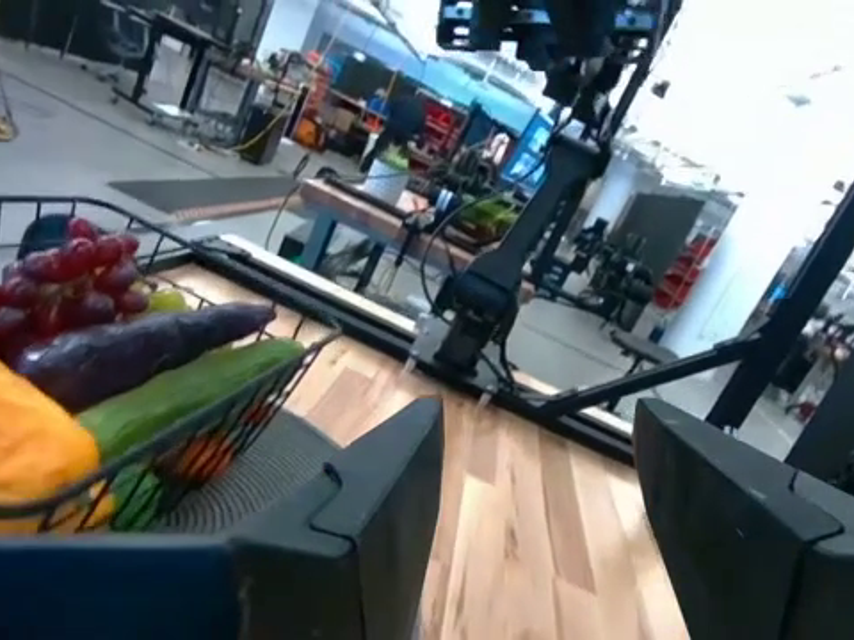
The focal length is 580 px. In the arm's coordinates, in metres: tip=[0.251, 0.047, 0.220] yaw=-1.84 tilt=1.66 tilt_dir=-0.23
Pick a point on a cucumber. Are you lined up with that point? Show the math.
Cucumber: pixel (146, 409)
Going straight down, the gripper lands: below the picture
Gap right in the picture ≈ -0.148 m
Gap up in the picture ≈ 0.184 m
Picture right, in the arm's axes = (cos(yaw), sin(yaw)) = (cos(-1.84), sin(-1.84)) = (-0.266, -0.964)
Picture up, in the arm's axes = (-sin(yaw), cos(yaw)) = (0.964, -0.266)
Move = gap right × picture right + gap up × picture up = -0.148 × (-0.266, -0.964) + 0.184 × (0.964, -0.266) = (0.217, 0.094) m
New position = tip + move = (0.251, 0.047) + (0.217, 0.094) = (0.468, 0.141) m
Distance to move = √(0.217² + 0.094²) = 0.236 m
Lined up (within 0.02 m)? 0.236 ≥ 0.02, so no
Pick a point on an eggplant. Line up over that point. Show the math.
Eggplant: pixel (98, 361)
Going straight down, the gripper lands: below the picture
Gap right in the picture ≈ -0.178 m
Gap up in the picture ≈ 0.181 m
Picture right, in the arm's axes = (cos(yaw), sin(yaw)) = (cos(-1.84), sin(-1.84)) = (-0.266, -0.964)
Picture up, in the arm's axes = (-sin(yaw), cos(yaw)) = (0.964, -0.266)
Move = gap right × picture right + gap up × picture up = -0.178 × (-0.266, -0.964) + 0.181 × (0.964, -0.266) = (0.222, 0.123) m
New position = tip + move = (0.251, 0.047) + (0.222, 0.123) = (0.473, 0.170) m
Distance to move = √(0.222² + 0.123²) = 0.254 m
Lined up to begin with (within 0.02 m)? 0.254 ≥ 0.02, so no
